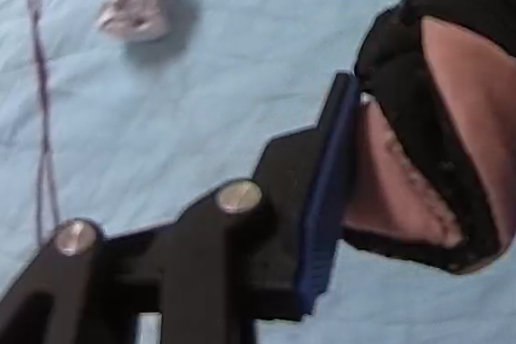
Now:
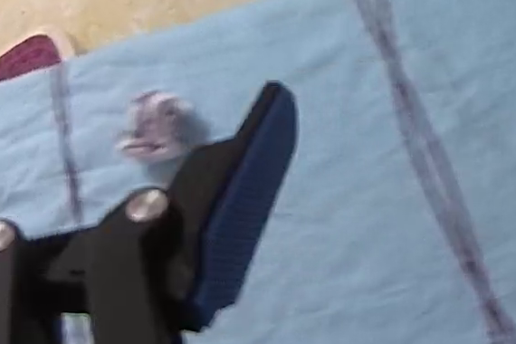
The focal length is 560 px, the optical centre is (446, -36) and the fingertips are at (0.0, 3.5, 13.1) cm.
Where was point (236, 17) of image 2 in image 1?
out of view
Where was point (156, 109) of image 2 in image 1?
out of view
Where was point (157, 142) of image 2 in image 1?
[140, 15]
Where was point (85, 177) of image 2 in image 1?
[56, 65]
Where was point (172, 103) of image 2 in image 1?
out of view
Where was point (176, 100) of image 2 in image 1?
out of view
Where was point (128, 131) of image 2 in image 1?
[108, 4]
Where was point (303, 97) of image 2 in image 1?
out of view
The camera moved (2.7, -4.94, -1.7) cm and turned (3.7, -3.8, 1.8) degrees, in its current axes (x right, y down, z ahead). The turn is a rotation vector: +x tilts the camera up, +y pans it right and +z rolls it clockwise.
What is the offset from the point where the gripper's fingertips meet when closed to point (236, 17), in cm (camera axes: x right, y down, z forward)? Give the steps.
Match in image 1: out of view, so can't triangulate
Depth by eye ≈ 30.6 cm
Right of the camera ≈ -12.1 cm
Down from the camera ≈ 3.1 cm
Offset = (right, down, depth) − fingertips = (-12.1, 3.1, 30.6) − (0.0, 3.5, 13.1) = (-12.1, -0.4, 17.5) cm
If I closed now, would that point be between the fingertips? no
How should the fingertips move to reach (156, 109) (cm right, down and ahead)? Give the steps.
Match in image 1: out of view, so can't triangulate
Depth by eye ≈ 25.0 cm
Right of the camera ≈ -14.8 cm
Down from the camera ≈ 7.3 cm
Offset = (right, down, depth) − fingertips = (-14.8, 7.3, 25.0) − (0.0, 3.5, 13.1) = (-14.8, 3.8, 11.9) cm
If I closed now, would that point be between the fingertips? no
